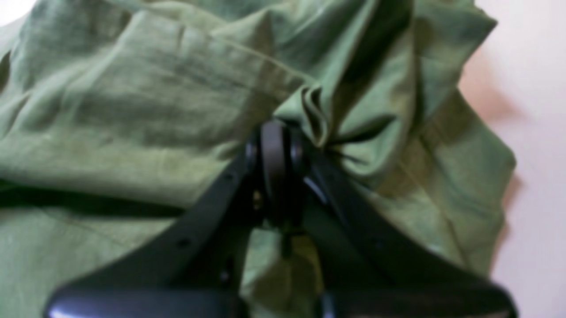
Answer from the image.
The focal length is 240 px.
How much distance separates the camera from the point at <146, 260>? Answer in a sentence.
The distance from the camera to the point at <146, 260> comes out to 5.2cm.

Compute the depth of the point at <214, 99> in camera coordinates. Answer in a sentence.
The camera is separated from the point at <214, 99> by 11.6cm.

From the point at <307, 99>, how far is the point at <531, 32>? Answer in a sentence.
Going straight from the point at <307, 99> to the point at <531, 32> covers 13.2cm.

